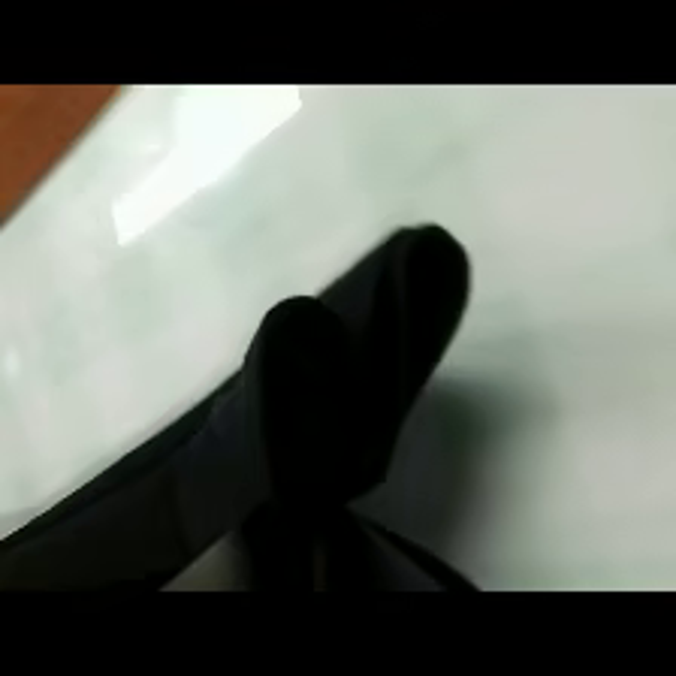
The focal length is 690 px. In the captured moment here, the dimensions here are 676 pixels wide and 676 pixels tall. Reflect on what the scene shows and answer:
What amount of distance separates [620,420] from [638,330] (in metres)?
0.03

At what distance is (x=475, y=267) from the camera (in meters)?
0.21

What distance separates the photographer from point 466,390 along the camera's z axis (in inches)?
8.63

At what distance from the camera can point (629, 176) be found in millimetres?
179

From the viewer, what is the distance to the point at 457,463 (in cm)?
22.4

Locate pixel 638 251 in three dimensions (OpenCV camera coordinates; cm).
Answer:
(8.9, -3.2, 17.9)

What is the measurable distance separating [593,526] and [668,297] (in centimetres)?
6.6

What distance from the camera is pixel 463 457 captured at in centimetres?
22.2

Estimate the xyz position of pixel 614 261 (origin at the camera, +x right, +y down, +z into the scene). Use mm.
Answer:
(84, -30, 183)

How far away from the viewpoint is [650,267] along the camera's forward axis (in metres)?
0.18

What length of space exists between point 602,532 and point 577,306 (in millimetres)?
63

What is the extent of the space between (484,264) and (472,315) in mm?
16

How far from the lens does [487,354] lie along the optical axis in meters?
0.21

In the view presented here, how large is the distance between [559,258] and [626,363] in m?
0.03

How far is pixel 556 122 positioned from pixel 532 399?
7.8 centimetres

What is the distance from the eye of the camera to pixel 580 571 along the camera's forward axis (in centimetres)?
19.8

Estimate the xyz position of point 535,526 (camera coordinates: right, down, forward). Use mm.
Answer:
(72, 45, 206)

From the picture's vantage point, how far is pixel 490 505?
217 millimetres
